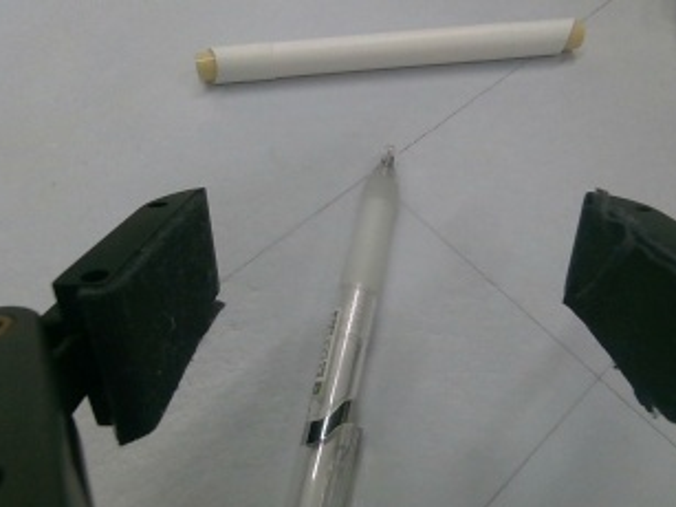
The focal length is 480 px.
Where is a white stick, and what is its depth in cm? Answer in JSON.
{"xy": [390, 51], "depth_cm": 17.8}
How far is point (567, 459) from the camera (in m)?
0.120
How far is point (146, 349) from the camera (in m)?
0.076
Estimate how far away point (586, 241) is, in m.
0.093
